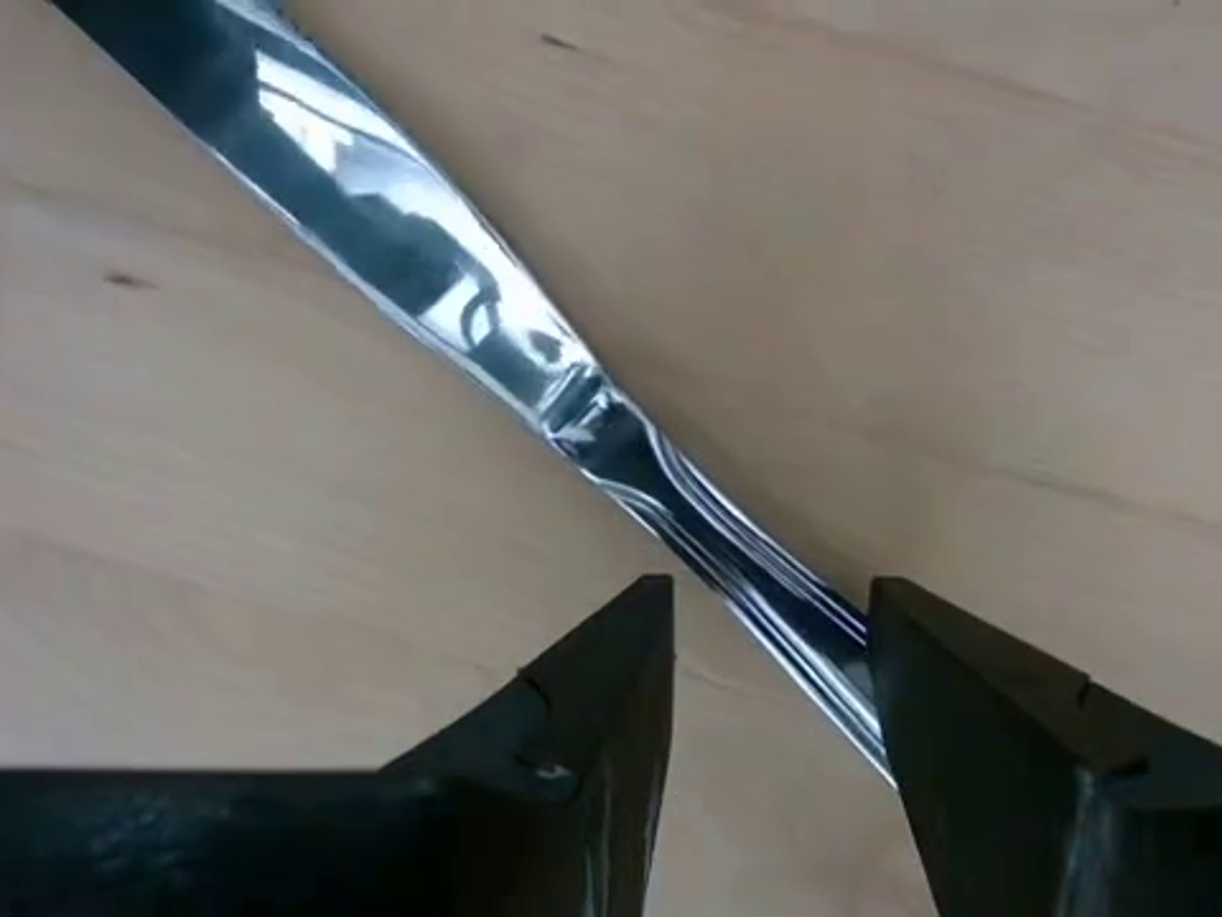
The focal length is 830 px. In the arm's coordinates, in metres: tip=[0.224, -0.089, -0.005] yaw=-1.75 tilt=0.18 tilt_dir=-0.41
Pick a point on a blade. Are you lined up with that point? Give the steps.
Blade: at (306, 128)
Spot straight below the gripper: (743, 605)
Gap right in the picture ≈ -0.055 m
Gap up in the picture ≈ 0.062 m
Picture right, in the arm's axes = (cos(yaw), sin(yaw)) = (cos(-1.75), sin(-1.75)) = (-0.178, -0.984)
Picture up, in the arm's axes = (-sin(yaw), cos(yaw)) = (0.984, -0.178)
Move = gap right × picture right + gap up × picture up = -0.055 × (-0.178, -0.984) + 0.062 × (0.984, -0.178) = (0.071, 0.043) m
Goal = tip + move = (0.224, -0.089) + (0.071, 0.043) = (0.295, -0.046) m
Length of the move = √(0.071² + 0.043²) = 0.083 m
Lined up (within 0.02 m)? 0.083 ≥ 0.02, so no
